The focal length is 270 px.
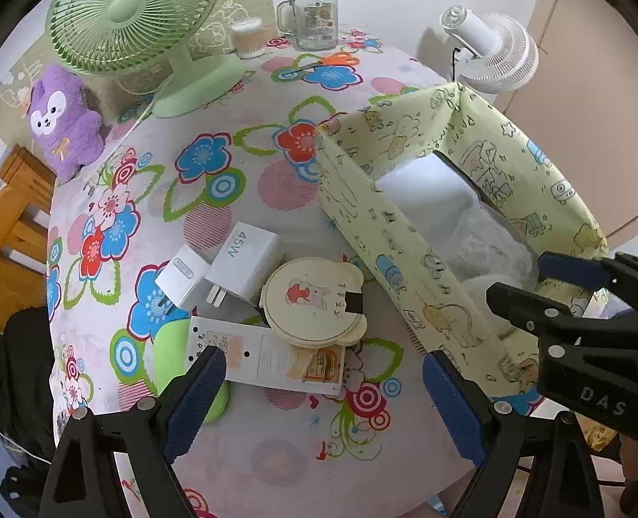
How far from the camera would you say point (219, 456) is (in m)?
0.169

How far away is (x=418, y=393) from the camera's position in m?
0.182

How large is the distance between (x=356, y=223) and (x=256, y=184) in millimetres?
133

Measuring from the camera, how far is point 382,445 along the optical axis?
0.168 meters

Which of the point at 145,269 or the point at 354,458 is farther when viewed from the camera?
the point at 145,269

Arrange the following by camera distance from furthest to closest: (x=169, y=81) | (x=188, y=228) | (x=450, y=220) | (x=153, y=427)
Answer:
(x=169, y=81) > (x=188, y=228) > (x=450, y=220) > (x=153, y=427)

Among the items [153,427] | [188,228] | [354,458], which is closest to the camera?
[153,427]

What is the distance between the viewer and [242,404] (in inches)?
7.33

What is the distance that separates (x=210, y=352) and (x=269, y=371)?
0.084 meters

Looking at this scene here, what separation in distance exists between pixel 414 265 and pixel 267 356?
0.390 feet

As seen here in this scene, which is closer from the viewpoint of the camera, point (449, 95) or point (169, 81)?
point (449, 95)

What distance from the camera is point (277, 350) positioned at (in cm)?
18.0

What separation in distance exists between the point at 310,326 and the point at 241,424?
0.106 metres

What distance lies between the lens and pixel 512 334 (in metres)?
0.151

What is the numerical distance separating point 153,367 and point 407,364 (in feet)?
0.752

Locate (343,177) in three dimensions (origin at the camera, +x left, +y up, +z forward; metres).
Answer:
(-0.015, 0.048, 0.151)

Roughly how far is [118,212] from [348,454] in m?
0.370

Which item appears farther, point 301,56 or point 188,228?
point 301,56

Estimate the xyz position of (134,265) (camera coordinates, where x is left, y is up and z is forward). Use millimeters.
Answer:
(200, -4, 237)

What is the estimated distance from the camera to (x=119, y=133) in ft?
1.094

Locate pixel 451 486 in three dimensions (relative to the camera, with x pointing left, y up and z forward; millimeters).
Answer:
(-118, -199, 146)

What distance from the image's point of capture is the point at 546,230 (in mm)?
167

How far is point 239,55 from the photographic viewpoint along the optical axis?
37.4 centimetres
